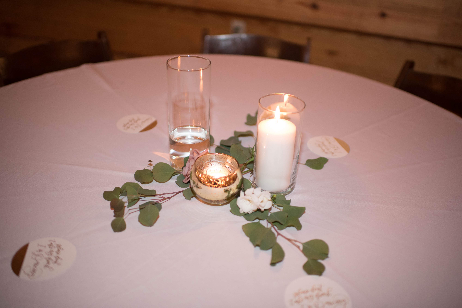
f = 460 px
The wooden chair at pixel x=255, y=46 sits 176 cm from the camera.
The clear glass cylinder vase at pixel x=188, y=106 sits 99 cm from the camera.
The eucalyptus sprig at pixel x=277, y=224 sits 83 cm from the camera.
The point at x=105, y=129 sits 111 cm from the camera.
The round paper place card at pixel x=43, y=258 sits 77 cm from the camera.
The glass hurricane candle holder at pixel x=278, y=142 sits 85 cm from the camera.
